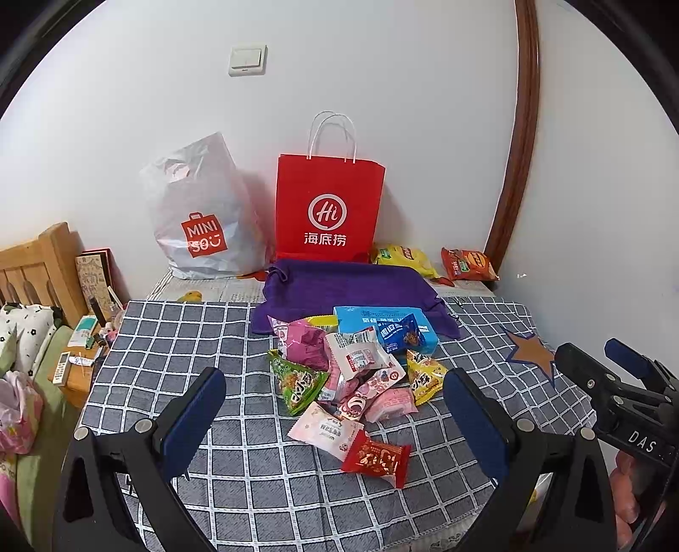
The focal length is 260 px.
Q: Depth check: is the upright red paper bag seen at <329, 207> in front of the red packet seen at <374, 456> from the camera's point of view?
A: nope
Q: is the purple towel seen at <347, 288> nearer to camera compared to the dark-blue packet seen at <400, 336>
A: nope
Q: Camera-to-white packet seen at <361, 356> range in meters? Round it. Number only.
A: 0.31
Q: Give me the depth of the light-blue box seen at <381, 319>. (Unit: meters) Round it. Number only.
A: 0.40
